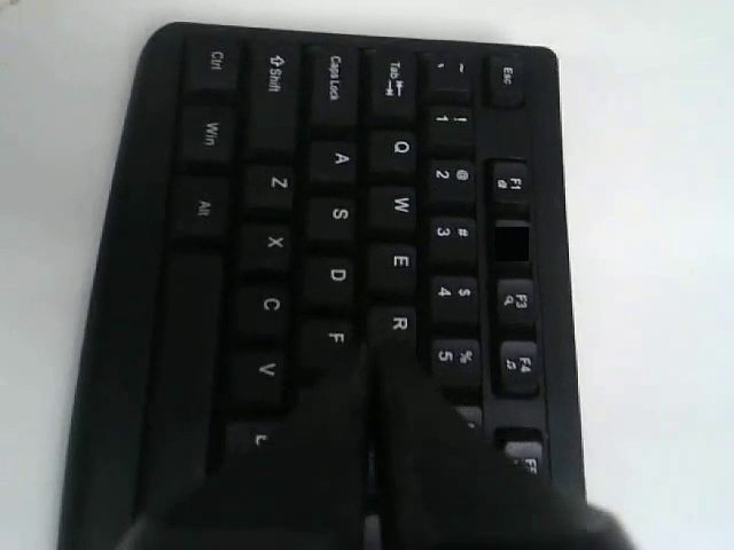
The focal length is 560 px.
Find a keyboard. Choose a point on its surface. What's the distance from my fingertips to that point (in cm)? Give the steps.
Where the fingertips would meet: at (373, 410), depth ≈ 12.0 cm
Keyboard: at (325, 195), depth ≈ 17.4 cm
Ahead = object depth - fingertip depth = 17.4 - 12.0 = 5.4 cm
Right of the fingertips ≈ -1.4 cm
Down from the fingertips ≈ -5.1 cm
Distance = √(ahead² + right² + down²) = √(5.4² + (-1.4)² + (-5.1)²) = 7.6 cm
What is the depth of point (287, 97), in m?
0.178
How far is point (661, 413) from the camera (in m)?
0.192
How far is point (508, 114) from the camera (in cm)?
18.8
